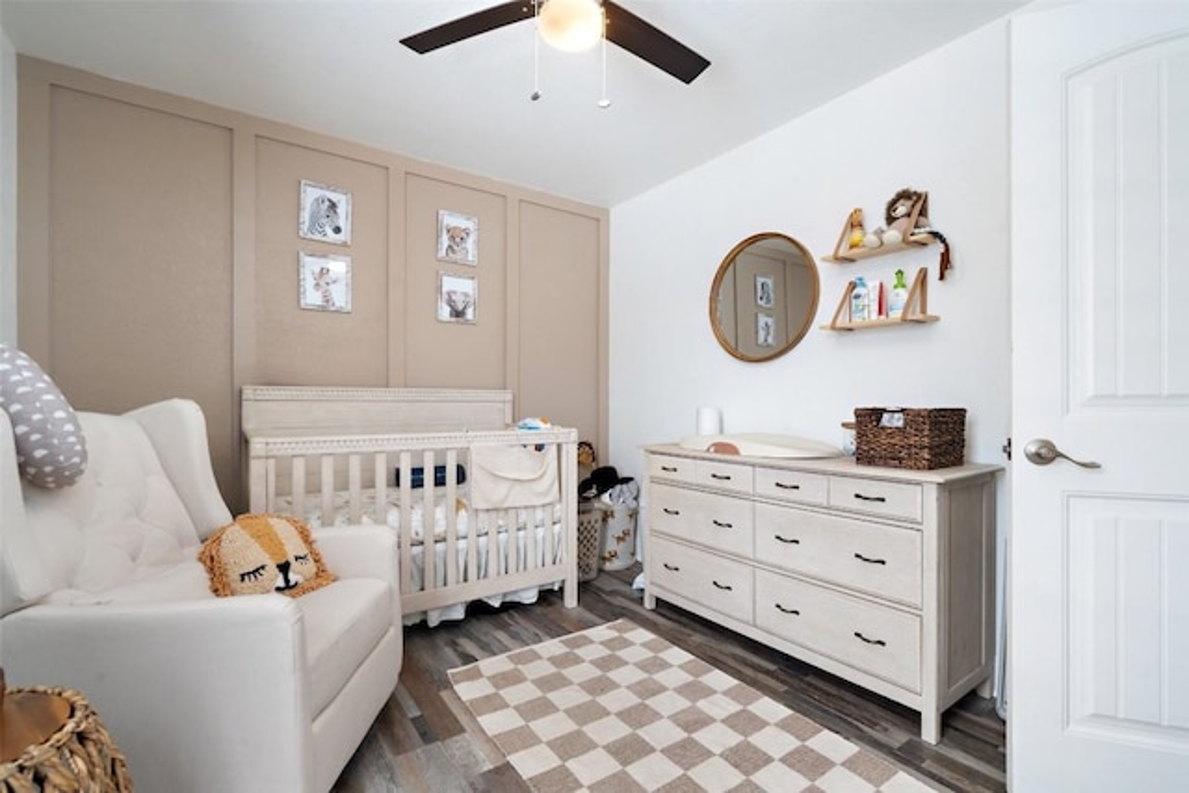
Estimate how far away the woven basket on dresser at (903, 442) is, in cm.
183.3
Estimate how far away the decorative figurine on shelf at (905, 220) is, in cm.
214.5
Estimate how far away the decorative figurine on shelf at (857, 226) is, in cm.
231.1
